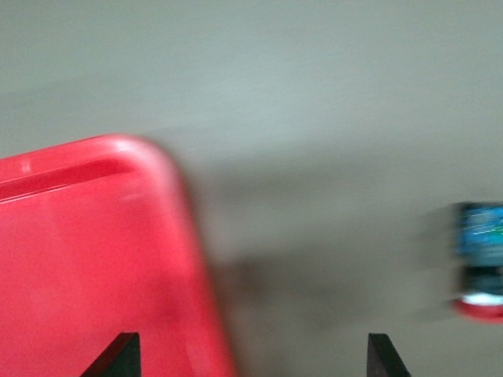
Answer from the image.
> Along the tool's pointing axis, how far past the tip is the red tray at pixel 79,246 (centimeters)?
9.7
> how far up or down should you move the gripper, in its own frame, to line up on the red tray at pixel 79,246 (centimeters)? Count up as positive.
2.0
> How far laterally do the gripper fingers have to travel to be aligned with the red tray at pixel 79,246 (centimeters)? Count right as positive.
-12.5
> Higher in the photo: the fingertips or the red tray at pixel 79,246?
the red tray at pixel 79,246
